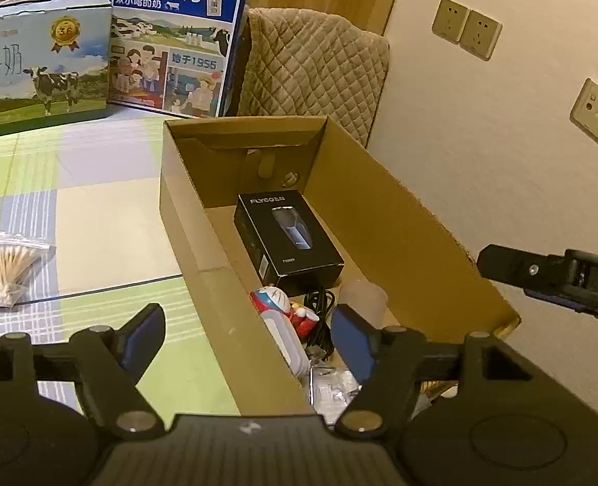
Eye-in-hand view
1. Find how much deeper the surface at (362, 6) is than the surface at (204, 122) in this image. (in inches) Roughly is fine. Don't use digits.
Fifteen inches
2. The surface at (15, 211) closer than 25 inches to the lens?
Yep
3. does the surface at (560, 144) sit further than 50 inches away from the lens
Nope
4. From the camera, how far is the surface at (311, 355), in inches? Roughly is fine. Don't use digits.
Thirteen inches
